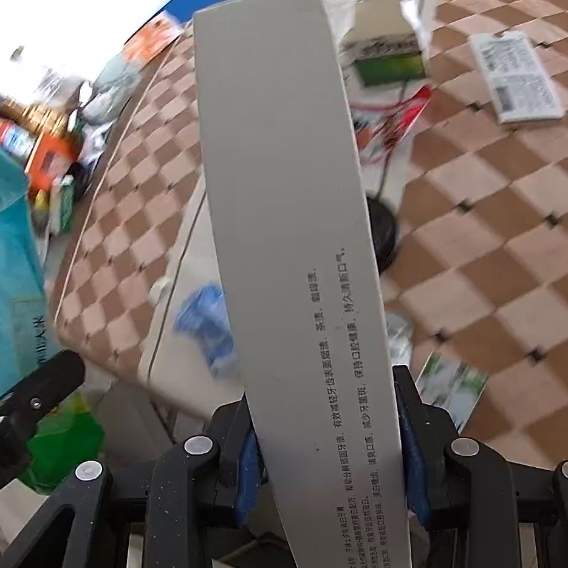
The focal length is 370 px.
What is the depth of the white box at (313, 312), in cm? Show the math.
Physical span ≈ 3.4 cm
Endpoints: (231, 326), (382, 302)
Apparent span = √((382 - 231)² + (326 - 302)²) = 153 px
Distance from the camera = focal length · physical span / apparent span = 370 · 3.4 / 153 = 8.2 cm
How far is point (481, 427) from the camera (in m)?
0.269
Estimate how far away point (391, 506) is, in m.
0.086
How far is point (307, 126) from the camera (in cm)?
7.6
